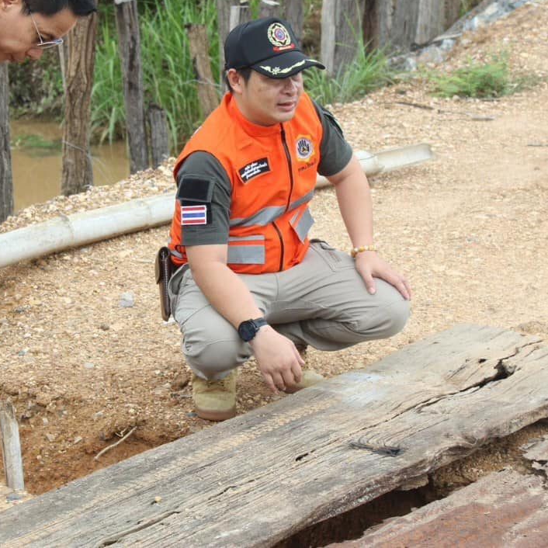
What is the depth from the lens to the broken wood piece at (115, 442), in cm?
341.6
